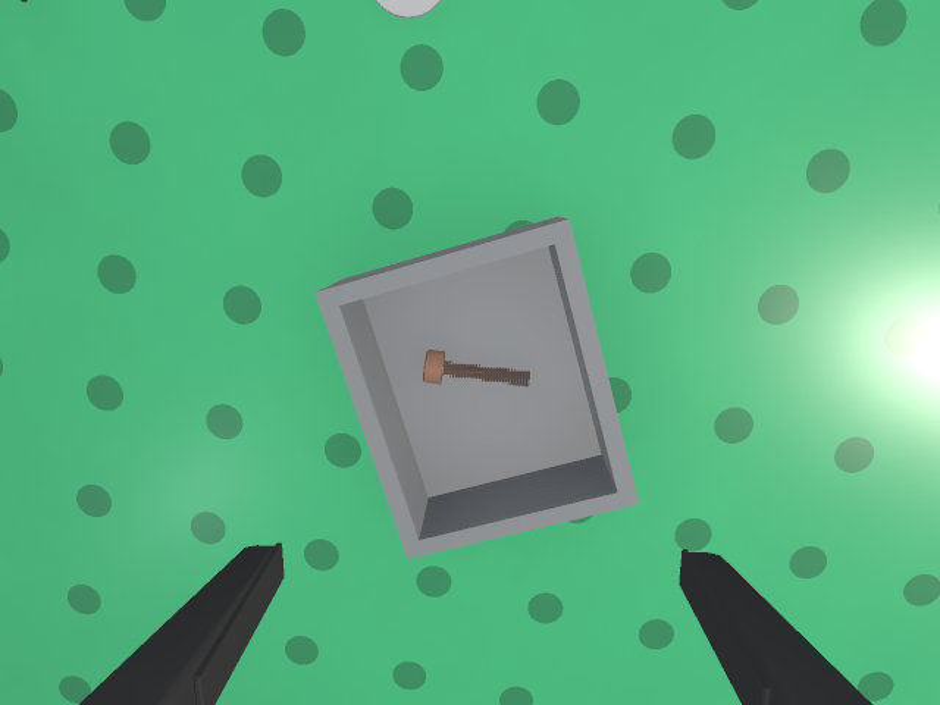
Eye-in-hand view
Does reaching the spot at column 842, row 187 mean moving the hand left or right?
Options: right | left
Answer: right
Teleop check — nudging the hand 7 inches forward, would it still be short of the bolt?
Options: No | Yes
Answer: No
What forward distance along the approach axis separates the fingertips from the spot at column 655, row 254?
Options: 1 inch | 2 inches | 4 inches
Answer: 4 inches
